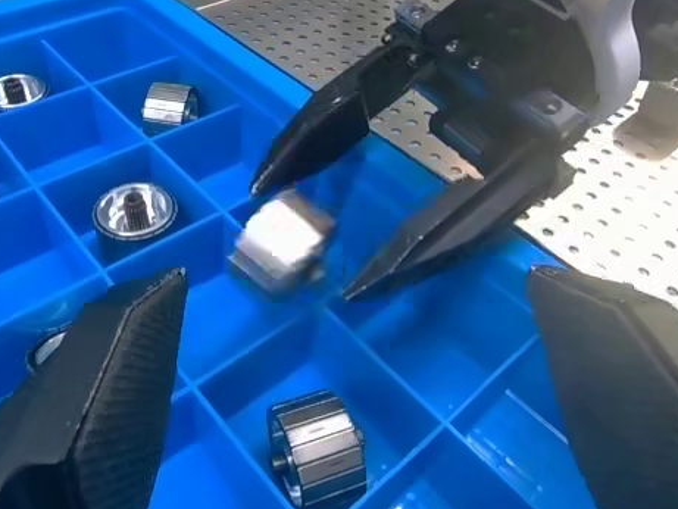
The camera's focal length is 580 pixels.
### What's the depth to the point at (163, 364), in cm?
roughly 8.9 cm

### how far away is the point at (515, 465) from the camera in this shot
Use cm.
roughly 19.8 cm

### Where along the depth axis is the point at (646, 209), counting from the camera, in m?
roughly 0.323 m

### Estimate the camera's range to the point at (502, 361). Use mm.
roughly 214 mm

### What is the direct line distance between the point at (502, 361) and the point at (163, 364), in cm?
roughly 15.3 cm

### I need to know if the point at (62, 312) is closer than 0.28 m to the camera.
yes

